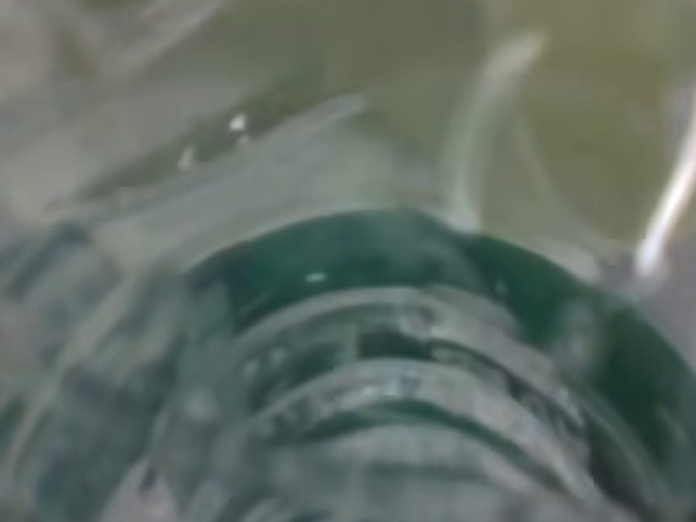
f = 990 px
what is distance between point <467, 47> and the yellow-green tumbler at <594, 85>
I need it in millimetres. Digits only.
37

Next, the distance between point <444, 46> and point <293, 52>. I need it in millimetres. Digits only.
39

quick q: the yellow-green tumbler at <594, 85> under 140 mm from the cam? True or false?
false

